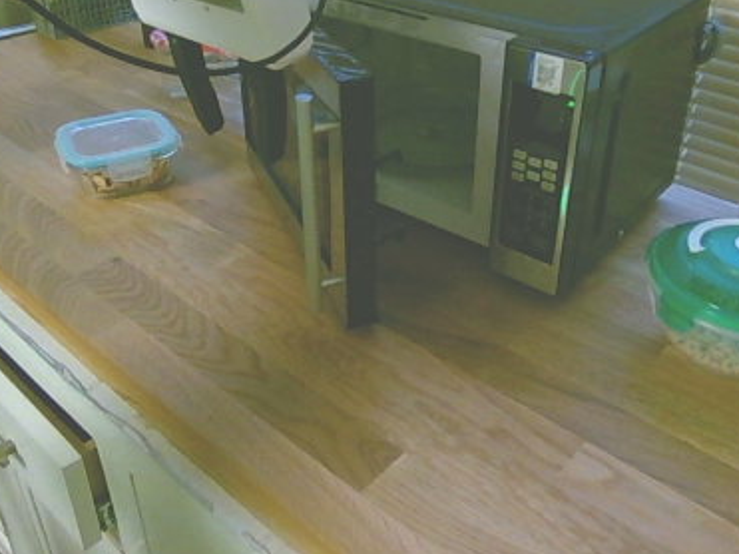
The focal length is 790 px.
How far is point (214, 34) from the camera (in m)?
0.605
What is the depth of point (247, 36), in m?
0.574
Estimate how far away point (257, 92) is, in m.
0.615
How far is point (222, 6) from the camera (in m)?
0.579
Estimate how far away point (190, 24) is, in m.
0.623
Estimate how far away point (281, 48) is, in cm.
55.8
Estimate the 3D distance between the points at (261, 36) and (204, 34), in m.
0.078
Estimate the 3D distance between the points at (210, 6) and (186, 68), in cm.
10.1
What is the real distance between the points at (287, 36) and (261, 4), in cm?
3.1
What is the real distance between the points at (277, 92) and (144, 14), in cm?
14.5
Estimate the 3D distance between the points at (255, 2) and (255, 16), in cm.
1.3
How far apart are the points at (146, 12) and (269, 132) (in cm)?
15.0
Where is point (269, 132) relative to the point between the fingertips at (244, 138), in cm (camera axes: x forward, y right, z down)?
-5.0, 3.0, -0.1
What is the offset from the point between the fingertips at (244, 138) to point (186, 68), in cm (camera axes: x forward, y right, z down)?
-1.1, -4.8, -5.9
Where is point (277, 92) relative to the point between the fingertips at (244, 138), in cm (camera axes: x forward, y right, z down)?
-6.5, 3.8, -3.1
